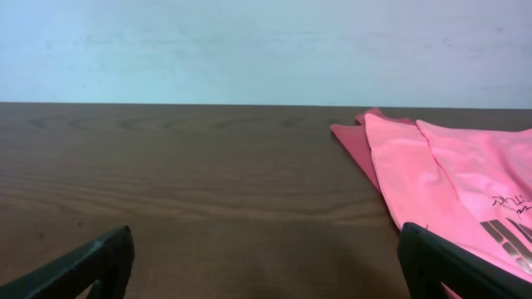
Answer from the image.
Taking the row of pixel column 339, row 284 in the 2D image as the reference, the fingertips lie above it.
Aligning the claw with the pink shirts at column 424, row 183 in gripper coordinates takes 8 in to the right and 5 in down.
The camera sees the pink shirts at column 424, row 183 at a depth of 14 in.
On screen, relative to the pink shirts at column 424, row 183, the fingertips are lower.
